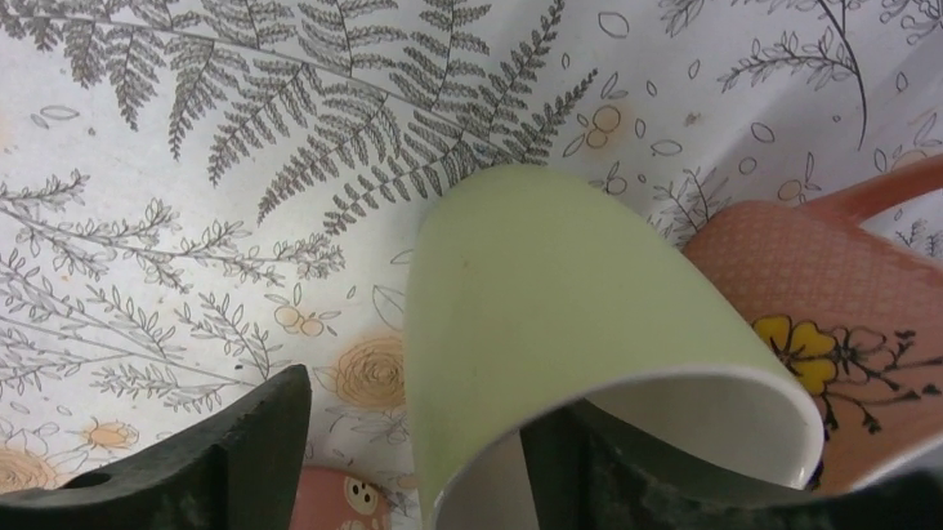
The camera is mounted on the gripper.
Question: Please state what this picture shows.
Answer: The picture shows cups lying on a botanical-patterned surface, with the dark fingers of a gripper in the foreground.

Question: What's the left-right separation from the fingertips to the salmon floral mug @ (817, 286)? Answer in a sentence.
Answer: The left-right offset of the salmon floral mug @ (817, 286) with respect to the end effector is 10.7 centimetres right.

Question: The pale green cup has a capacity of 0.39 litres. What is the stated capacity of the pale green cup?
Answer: 0.39 litres

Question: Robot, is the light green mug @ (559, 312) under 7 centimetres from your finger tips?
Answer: yes

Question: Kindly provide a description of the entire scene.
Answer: A pale green cup lies on its side on a white surface printed with ferns, leafy sprigs and orange flowers. Beside it is a salmon-coloured mug decorated with a floral design, and part of another reddish-pink object is visible at the lower edge. Dark gripper fingers extend into the view from below.

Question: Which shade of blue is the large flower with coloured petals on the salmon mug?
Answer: The flower's coloured petals are yellow, not blue.

